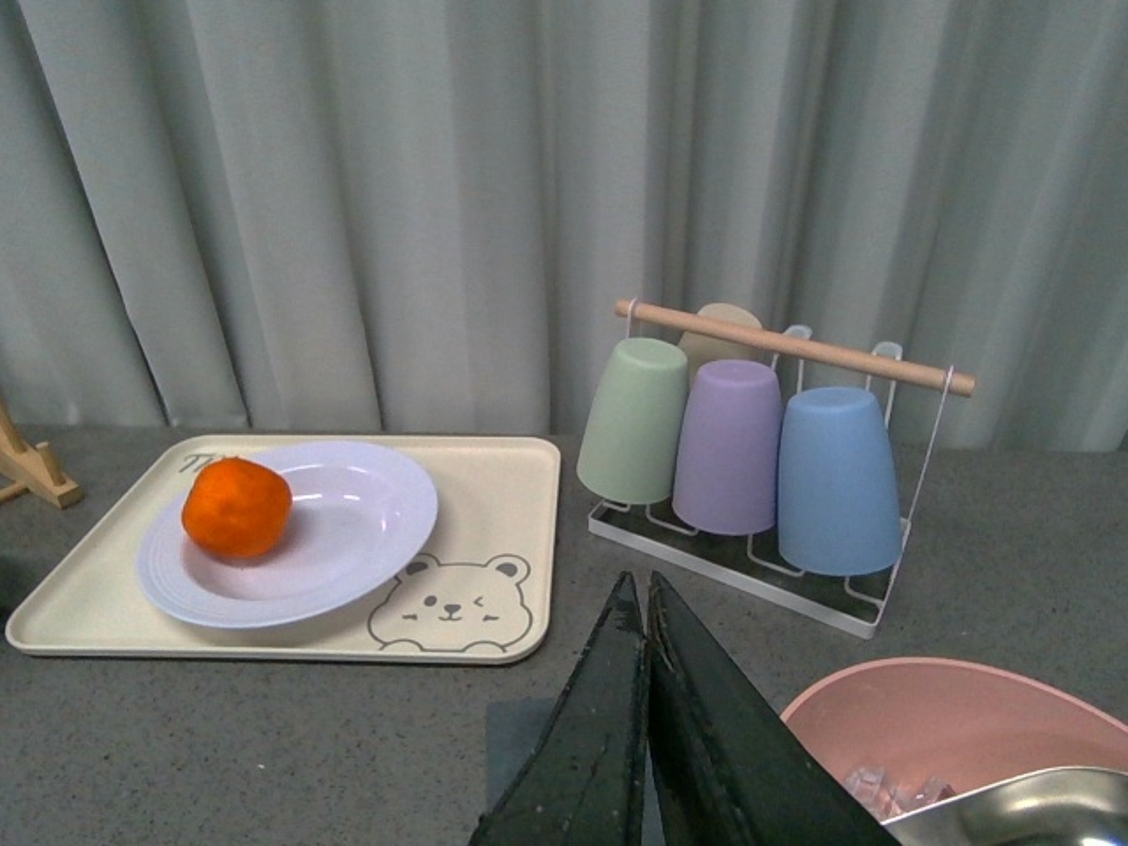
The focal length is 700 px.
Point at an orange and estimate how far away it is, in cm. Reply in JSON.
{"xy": [237, 510], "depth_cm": 51.2}
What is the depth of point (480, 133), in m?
0.570
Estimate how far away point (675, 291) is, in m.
0.686
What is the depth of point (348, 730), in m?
0.424
